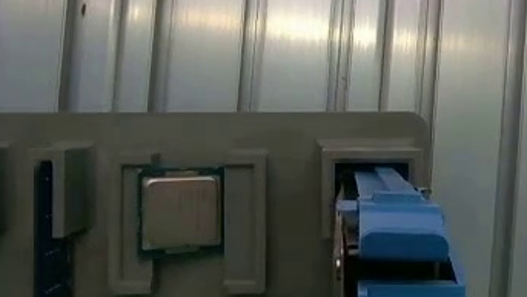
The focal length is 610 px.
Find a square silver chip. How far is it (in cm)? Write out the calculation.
Position in the image: (180, 200)
Endpoints: (142, 212), (220, 212)
Apparent span = 220 - 142 = 78 px
Real span: about 3.2 cm
Distance from the camera = focal length * real span / apparent span = 610 * 3.2 / 78 = 25.0 cm
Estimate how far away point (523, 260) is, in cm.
27.7
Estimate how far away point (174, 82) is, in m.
0.273
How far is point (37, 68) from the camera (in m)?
0.272
